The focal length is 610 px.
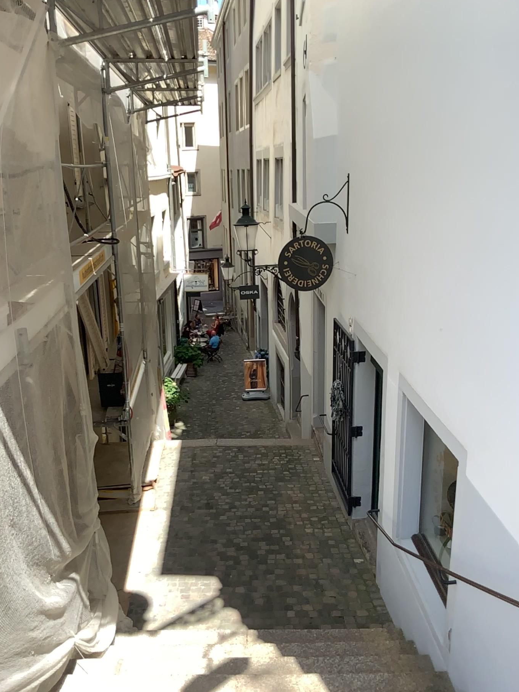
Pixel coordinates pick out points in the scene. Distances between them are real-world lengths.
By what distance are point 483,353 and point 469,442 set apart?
0.52 metres

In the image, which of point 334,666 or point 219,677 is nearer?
point 219,677

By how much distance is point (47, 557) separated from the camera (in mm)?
3227

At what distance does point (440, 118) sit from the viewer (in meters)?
3.49

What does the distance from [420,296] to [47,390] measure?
2.38 meters

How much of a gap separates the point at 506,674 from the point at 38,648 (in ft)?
7.64

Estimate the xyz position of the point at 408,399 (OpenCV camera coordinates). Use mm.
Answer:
(1105, 397, 4512)

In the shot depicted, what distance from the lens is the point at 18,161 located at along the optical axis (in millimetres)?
2954

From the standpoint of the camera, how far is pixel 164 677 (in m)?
3.75

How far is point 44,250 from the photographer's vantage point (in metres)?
3.50

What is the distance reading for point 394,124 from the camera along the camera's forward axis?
4384 mm

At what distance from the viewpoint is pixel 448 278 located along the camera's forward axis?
3.46m

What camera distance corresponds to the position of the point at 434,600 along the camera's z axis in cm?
397

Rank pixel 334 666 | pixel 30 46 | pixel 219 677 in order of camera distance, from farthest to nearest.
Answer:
pixel 334 666 → pixel 219 677 → pixel 30 46

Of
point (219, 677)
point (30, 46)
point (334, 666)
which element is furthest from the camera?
point (334, 666)

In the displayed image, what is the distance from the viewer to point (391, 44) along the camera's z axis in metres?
4.35

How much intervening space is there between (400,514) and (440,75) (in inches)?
127

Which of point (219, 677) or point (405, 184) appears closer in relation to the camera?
point (219, 677)

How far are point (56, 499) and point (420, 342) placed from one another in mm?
2454

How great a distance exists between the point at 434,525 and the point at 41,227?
332cm

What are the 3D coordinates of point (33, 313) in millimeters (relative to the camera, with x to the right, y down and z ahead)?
(-1201, -172, 3244)

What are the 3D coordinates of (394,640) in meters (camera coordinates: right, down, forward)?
(1.03, 2.24, 4.63)

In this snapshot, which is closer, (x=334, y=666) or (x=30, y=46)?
(x=30, y=46)
